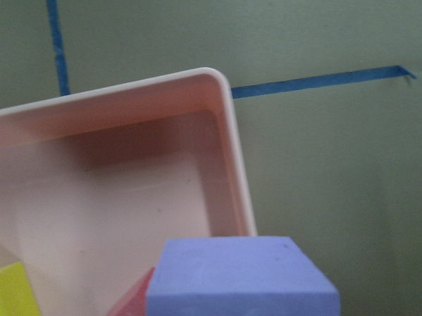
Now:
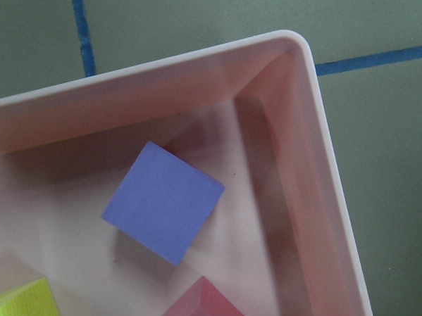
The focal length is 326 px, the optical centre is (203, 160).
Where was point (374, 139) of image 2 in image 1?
[318, 154]
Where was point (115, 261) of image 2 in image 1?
[82, 251]
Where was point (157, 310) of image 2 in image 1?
[116, 294]
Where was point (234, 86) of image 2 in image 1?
[186, 104]
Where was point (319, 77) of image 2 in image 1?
[271, 94]
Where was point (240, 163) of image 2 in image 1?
[194, 170]
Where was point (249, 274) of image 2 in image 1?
hidden
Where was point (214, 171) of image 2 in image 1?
[171, 176]
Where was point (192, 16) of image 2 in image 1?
[157, 32]
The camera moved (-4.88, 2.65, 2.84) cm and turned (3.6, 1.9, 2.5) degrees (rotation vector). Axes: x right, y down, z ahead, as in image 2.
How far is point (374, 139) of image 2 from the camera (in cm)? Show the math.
Match in image 1: (318, 154)
Lens distortion: small
Without the rotation = (318, 154) rotated by (-3.6, -1.9, -2.5) degrees = (306, 170)
Shift in x = 306 - 374 = -68 px
Pixels from centre = 306 - 203 = 103 px
Depth = (focal length * move right - pixels from centre * move ahead) / shift = (326 * (-4.88) - 103 * 2.84) / (-68) = (-1590.88 - 292.52) / (-68) = -1883.4 / (-68) = 27.7 cm
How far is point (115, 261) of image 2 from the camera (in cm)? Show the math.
Match in image 1: (82, 251)
Lens distortion: small
Without the rotation = (82, 251) rotated by (-3.6, -1.9, -2.5) degrees = (72, 281)
Shift in x = 72 - 115 = -43 px
Pixels from centre = 72 - 203 = -131 px
Depth = (focal length * move right - pixels from centre * move ahead) / shift = (326 * (-4.88) - (-131) * 2.84) / (-43) = (-1590.88 - (-372.04)) / (-43) = -1218.84 / (-43) = 28.3 cm
